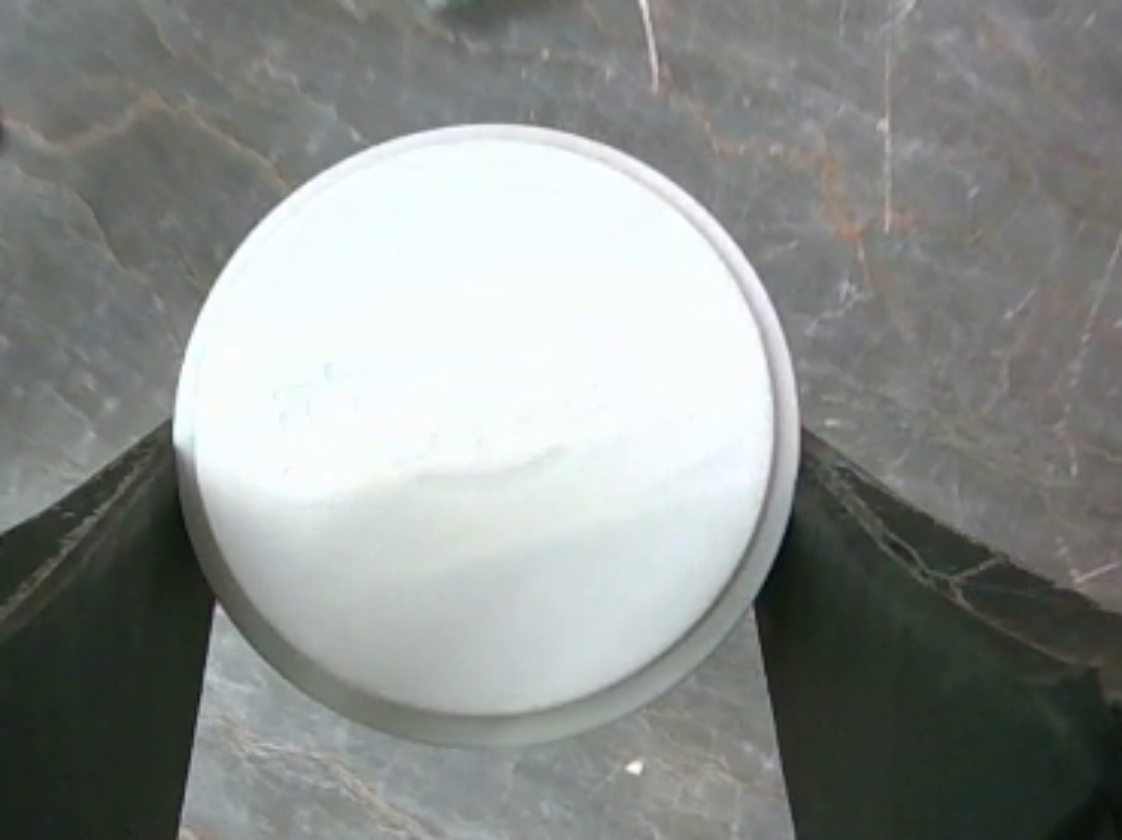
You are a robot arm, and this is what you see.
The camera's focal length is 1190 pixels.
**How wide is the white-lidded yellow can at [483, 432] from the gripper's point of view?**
It measures about 64 mm.

